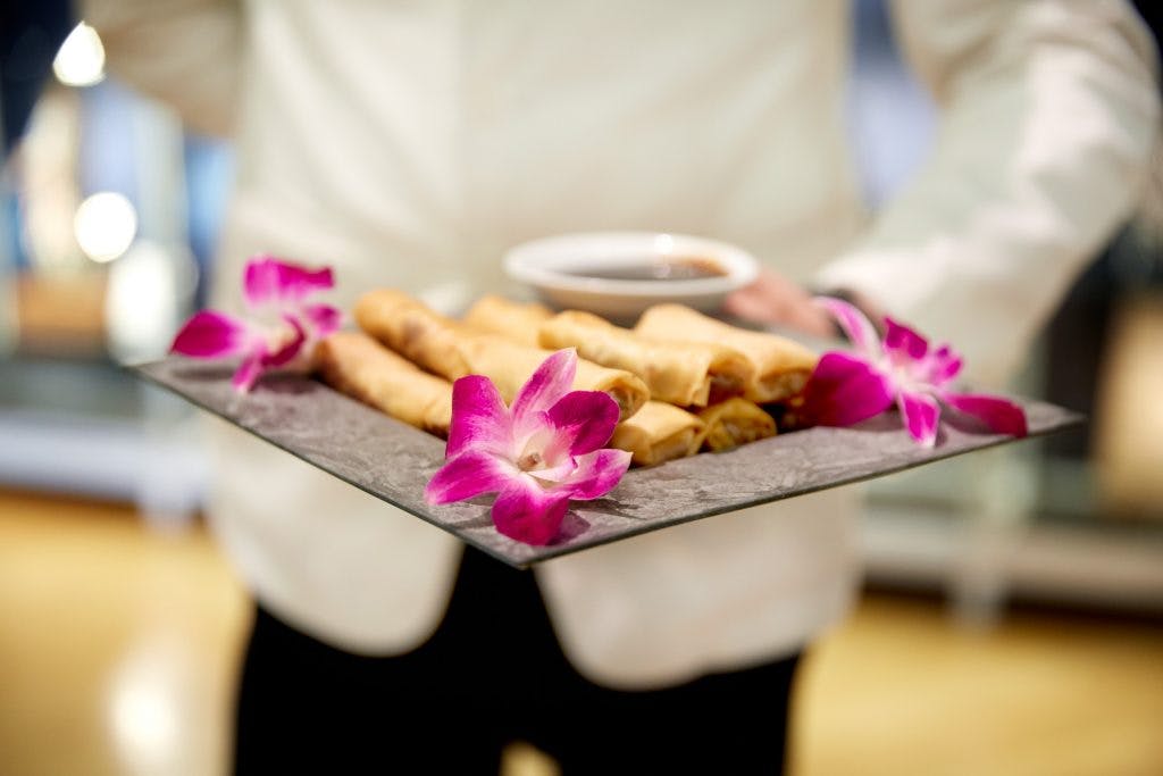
[request] What's the distance between the stack of spring rolls @ (632, 366) and the white ceramic bowl @ (630, 272)?
[reply] The white ceramic bowl @ (630, 272) lies at a distance from the stack of spring rolls @ (632, 366) of about 0.063 m.
[request] Okay, and how long is the stack of spring rolls @ (632, 366)?
[reply] End to end, the stack of spring rolls @ (632, 366) spans about 0.180 m.
[request] Give me the range from the camera to the orchid bloom @ (897, 381).
[reply] The distance between the camera and the orchid bloom @ (897, 381) comes out to 0.653 m.
[request] What's the depth of the white ceramic bowl @ (630, 272) in this frame?
[reply] From where the picture was taken, the white ceramic bowl @ (630, 272) is about 0.696 m away.
[request] How long does the white ceramic bowl @ (630, 272) measure from end to end?
[reply] At its longest, the white ceramic bowl @ (630, 272) measures roughly 0.100 m.
